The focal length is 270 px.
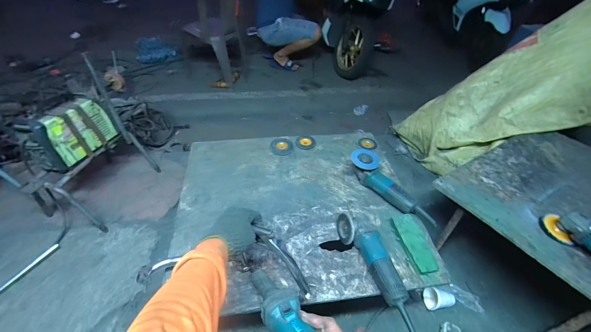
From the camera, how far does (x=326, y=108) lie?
82.97 inches

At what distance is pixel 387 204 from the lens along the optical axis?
881mm

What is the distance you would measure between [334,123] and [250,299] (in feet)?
5.31

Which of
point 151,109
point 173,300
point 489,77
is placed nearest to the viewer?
point 173,300

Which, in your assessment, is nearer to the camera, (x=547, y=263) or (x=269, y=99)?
(x=547, y=263)

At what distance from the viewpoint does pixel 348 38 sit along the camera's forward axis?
2239mm

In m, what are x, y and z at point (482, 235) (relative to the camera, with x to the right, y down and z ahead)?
(0.811, 0.300, 1.152)

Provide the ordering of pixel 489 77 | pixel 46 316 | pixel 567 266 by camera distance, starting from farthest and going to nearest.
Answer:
pixel 489 77 → pixel 46 316 → pixel 567 266

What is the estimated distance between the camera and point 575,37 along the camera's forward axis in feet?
3.45

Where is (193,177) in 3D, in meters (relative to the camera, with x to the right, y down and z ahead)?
(-0.357, 0.040, 0.934)

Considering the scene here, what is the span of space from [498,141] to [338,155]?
749 millimetres

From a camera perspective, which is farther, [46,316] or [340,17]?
[340,17]

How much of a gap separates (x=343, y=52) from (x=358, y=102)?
0.49m

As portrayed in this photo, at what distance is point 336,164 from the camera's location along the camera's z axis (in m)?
1.02

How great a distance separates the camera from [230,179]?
940 mm

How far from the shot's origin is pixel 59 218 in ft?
3.87

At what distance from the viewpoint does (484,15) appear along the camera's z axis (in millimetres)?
2189

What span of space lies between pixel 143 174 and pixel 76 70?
1.53m

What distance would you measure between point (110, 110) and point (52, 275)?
2.240 ft

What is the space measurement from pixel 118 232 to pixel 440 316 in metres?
1.35

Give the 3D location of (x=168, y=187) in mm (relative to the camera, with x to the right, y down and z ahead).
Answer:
(-642, 109, 1346)

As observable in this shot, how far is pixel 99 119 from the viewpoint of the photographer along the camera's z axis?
1.11 m

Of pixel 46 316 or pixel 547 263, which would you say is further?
pixel 46 316
